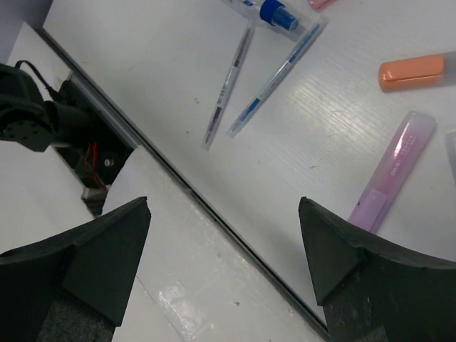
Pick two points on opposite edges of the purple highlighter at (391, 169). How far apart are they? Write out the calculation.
Actual span: about 2.5 cm
Opposite edges: (379, 162), (406, 178)
Apparent span = sqrt((406 - 379)^2 + (178 - 162)^2) = 31 px
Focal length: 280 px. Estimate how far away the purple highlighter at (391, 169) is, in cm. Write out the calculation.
Depth = focal length * actual span / apparent span = 280 * 2.5 / 31 = 22.6 cm
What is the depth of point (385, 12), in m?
0.251
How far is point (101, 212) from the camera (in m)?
0.427
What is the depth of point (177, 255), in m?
0.346
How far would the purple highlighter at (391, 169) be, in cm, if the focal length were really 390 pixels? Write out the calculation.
Depth = focal length * actual span / apparent span = 390 * 2.5 / 31 = 31.5 cm
